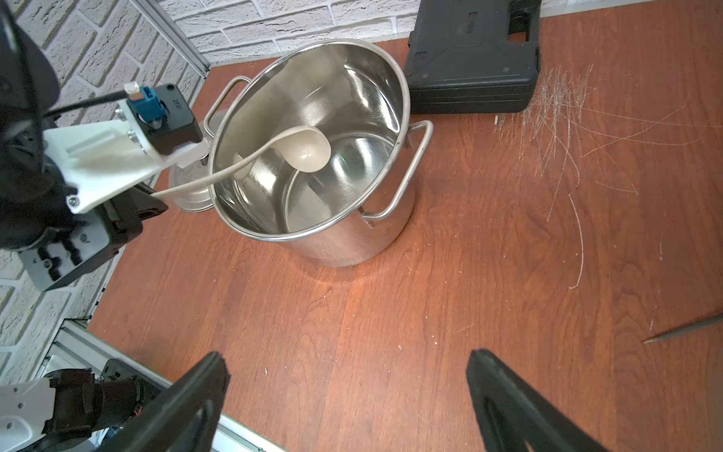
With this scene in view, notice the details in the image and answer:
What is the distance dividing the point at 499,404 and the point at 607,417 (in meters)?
0.301

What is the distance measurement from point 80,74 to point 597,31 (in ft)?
3.294

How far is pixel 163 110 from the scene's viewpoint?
17.2 centimetres

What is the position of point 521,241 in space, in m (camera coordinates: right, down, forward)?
(0.225, 0.024, 0.332)

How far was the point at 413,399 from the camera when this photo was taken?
1.021 feet

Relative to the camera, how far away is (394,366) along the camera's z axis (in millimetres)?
329

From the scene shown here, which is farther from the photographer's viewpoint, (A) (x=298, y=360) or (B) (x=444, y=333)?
(A) (x=298, y=360)

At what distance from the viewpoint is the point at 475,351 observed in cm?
9.9

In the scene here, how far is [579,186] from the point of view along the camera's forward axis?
33.2 centimetres

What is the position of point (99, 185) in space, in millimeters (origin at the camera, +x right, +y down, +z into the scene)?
(-166, -23, 169)

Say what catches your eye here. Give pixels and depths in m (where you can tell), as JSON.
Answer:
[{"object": "cream ladle", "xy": [311, 152]}, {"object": "steel pot", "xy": [351, 242], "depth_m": 0.305}]

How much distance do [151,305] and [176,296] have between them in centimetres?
6.2

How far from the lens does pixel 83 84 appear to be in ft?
1.874

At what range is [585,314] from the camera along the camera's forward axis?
0.943ft

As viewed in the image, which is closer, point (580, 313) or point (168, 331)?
point (580, 313)

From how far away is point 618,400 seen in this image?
257mm

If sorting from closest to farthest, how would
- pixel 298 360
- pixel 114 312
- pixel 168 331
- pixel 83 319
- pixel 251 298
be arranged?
pixel 298 360, pixel 251 298, pixel 168 331, pixel 114 312, pixel 83 319

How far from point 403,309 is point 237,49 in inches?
30.03
